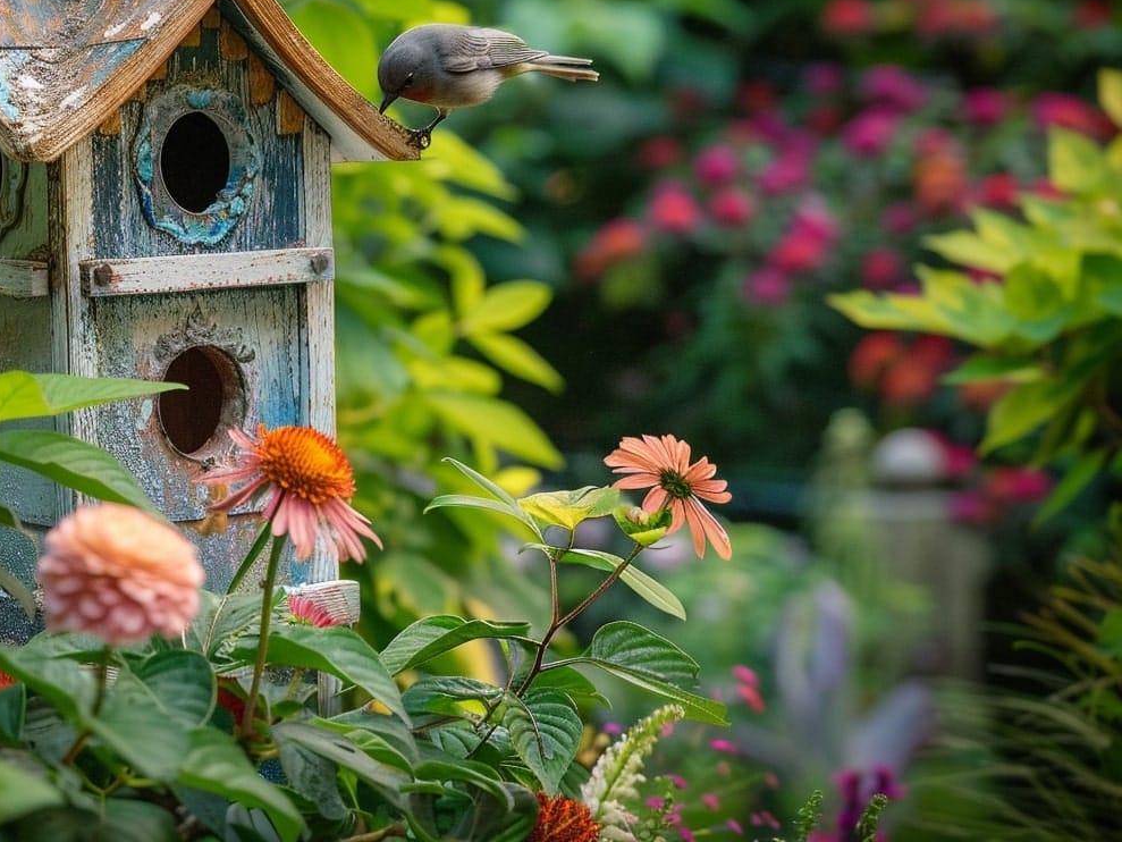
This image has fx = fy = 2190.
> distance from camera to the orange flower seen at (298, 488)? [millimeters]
1002 millimeters.
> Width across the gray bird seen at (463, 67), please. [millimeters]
48 millimeters.
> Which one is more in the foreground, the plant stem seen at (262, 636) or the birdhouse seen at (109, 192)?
The plant stem.
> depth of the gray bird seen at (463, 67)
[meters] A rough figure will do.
1.33 meters.
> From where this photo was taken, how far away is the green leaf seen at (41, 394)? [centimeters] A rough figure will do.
100 centimeters.
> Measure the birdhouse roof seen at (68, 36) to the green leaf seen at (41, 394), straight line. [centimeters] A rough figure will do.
28 centimeters.
